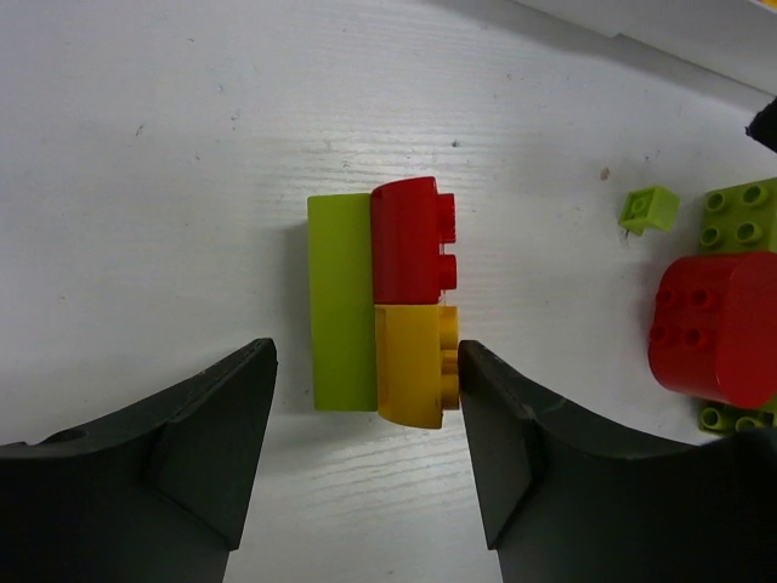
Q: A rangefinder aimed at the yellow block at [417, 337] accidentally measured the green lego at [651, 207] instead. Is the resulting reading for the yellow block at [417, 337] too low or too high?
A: too high
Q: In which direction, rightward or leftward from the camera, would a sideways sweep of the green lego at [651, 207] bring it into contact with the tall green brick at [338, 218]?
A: leftward
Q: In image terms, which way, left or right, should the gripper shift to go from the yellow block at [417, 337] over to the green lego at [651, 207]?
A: right
